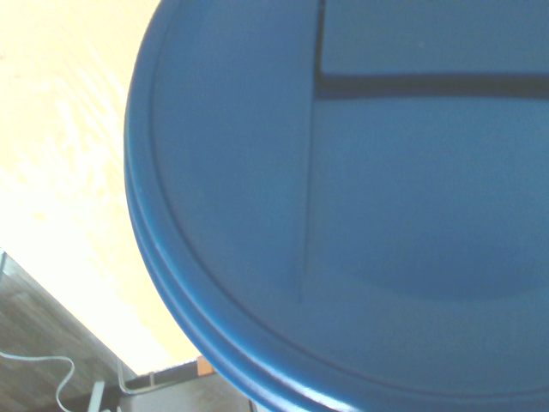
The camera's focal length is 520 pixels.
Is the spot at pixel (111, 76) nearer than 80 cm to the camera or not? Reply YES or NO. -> YES
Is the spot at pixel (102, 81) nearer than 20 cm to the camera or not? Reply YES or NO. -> NO
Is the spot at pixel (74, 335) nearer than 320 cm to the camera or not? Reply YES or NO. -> YES
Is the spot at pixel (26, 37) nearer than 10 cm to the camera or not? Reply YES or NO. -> NO
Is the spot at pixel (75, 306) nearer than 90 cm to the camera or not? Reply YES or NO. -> YES
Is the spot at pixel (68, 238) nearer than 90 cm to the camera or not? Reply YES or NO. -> YES
